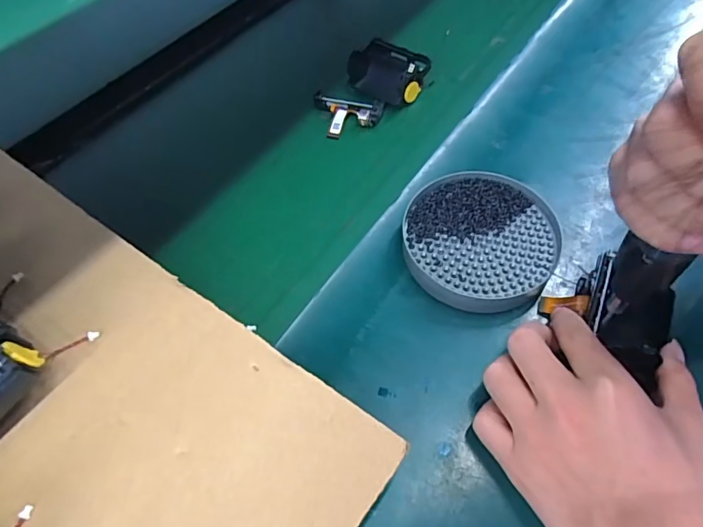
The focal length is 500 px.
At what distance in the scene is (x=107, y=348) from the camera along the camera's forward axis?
11.45 inches

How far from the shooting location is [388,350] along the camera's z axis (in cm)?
33.0

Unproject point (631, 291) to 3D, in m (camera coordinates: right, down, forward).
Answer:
(0.158, 0.016, 0.268)

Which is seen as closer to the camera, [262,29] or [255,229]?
[255,229]

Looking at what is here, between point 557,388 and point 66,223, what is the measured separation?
327mm

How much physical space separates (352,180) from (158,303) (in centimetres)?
19.9

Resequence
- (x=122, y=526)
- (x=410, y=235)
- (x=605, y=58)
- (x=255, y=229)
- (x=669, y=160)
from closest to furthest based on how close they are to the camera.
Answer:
(x=669, y=160), (x=122, y=526), (x=410, y=235), (x=255, y=229), (x=605, y=58)

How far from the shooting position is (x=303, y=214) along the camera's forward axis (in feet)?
1.368

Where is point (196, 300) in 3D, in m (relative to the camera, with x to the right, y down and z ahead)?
(-0.093, 0.023, 0.306)

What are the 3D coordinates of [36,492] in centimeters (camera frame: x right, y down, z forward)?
(-14.9, 10.9, 24.9)

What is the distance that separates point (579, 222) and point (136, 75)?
1.477 ft

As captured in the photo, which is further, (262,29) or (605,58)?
(262,29)

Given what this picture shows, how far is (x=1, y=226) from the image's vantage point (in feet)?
1.154

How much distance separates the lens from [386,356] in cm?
32.8

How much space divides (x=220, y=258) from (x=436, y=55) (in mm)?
307

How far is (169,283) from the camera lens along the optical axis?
0.316 meters

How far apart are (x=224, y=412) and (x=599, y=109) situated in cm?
41.4

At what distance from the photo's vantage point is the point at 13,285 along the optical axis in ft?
1.061

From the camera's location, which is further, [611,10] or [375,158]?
[611,10]

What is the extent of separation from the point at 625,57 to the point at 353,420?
0.470 m

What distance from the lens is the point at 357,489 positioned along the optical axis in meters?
0.233

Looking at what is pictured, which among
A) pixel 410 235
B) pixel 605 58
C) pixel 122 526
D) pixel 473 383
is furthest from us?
pixel 605 58

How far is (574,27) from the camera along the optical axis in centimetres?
51.8
